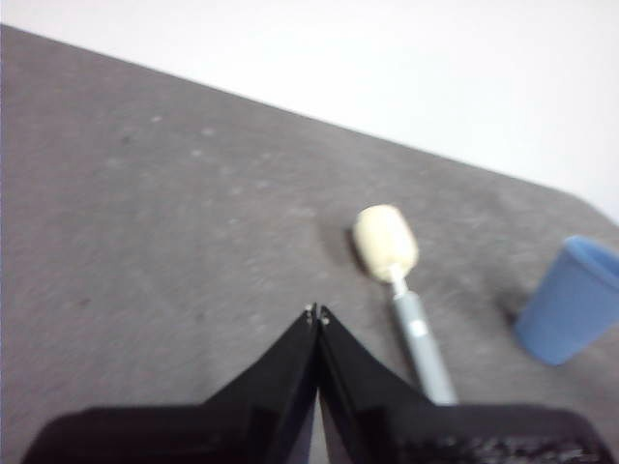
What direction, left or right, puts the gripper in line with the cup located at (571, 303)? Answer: right
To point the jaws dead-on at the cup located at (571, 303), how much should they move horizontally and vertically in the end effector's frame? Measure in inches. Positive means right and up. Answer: 8.9, -4.9
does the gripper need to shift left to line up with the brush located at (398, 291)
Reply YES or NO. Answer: NO
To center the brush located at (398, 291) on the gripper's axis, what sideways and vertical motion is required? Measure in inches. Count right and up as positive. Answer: 3.0, -4.7
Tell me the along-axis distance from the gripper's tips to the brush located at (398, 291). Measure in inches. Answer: 9.6
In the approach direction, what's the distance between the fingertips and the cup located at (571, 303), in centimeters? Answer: 23.3
